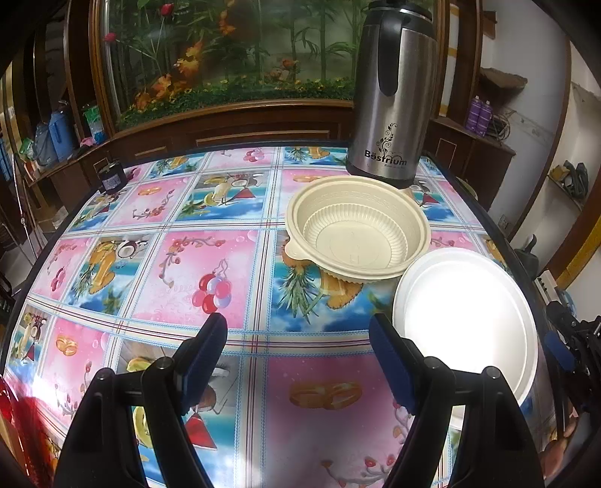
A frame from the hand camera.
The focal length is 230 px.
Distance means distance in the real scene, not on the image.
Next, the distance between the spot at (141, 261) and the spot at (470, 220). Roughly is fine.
Just about 47 centimeters.
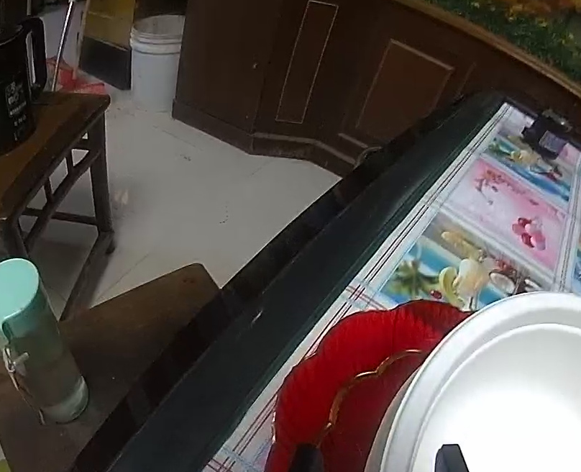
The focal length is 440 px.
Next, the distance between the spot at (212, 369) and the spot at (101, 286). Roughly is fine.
Just about 102 centimeters.
